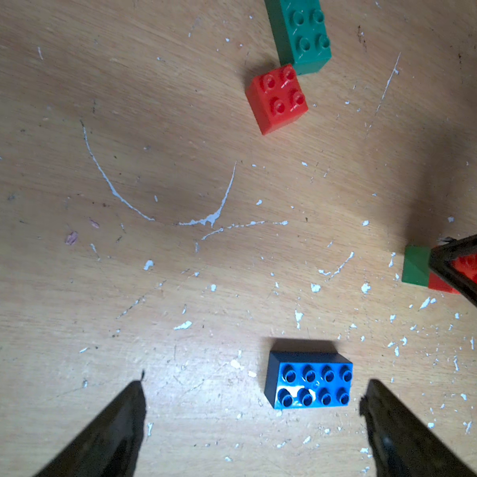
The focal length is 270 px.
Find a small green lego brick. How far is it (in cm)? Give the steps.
Location: (296, 17)
Opposite edges: (274, 40), (325, 27)
Apparent span = √((325 - 274)² + (40 - 27)²) = 53 px
Actual span ≈ 3.7 cm
Distance = focal length × actual span / apparent span = 270 × 3.7 / 53 = 18.8 cm
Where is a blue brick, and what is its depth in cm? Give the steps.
Location: (307, 378)
Opposite edges: (266, 380), (351, 382)
Apparent span = √((351 - 266)² + (382 - 380)²) = 85 px
Actual span ≈ 6.6 cm
Distance = focal length × actual span / apparent span = 270 × 6.6 / 85 = 21.0 cm
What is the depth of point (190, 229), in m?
0.19
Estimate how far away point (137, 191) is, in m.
0.17
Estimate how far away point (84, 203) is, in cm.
16.6
